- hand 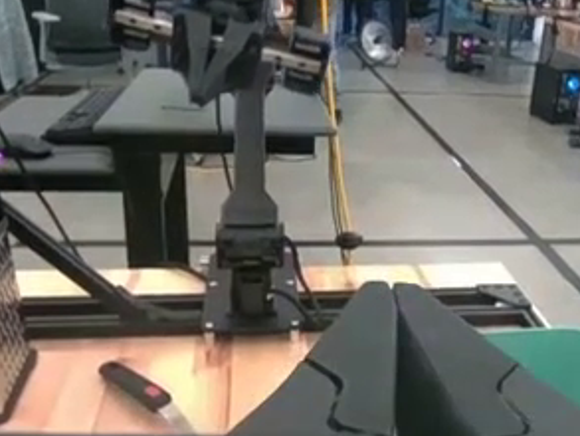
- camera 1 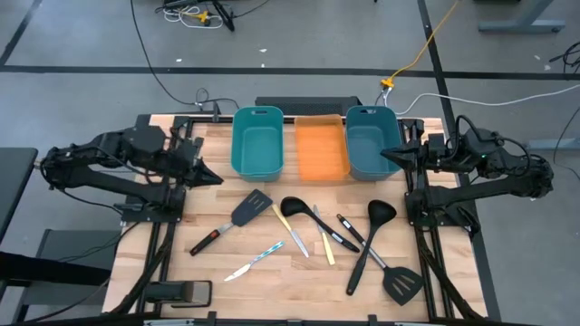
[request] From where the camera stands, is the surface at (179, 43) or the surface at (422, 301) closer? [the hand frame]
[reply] surface at (422, 301)
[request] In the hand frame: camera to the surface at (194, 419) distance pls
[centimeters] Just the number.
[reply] 68.3
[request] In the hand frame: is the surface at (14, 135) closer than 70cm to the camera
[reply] No.
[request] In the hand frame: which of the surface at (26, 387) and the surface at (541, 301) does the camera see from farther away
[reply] surface at (541, 301)
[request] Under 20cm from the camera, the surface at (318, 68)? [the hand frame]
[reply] No.
